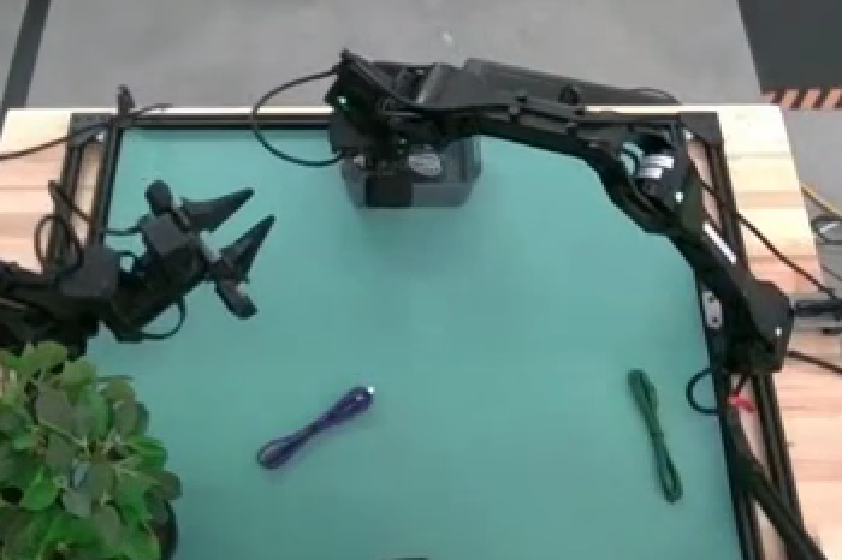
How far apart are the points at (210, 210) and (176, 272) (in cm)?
8.8
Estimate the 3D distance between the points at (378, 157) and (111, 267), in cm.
37.3
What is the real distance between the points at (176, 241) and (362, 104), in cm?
25.9
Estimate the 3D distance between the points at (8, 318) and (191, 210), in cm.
25.9
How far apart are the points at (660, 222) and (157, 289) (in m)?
0.532
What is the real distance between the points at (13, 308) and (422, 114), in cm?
48.5
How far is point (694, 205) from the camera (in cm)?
79.7
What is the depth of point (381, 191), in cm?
98.3
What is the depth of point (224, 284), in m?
0.814
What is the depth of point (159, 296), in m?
0.838
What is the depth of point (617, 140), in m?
0.754
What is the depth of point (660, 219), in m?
0.776
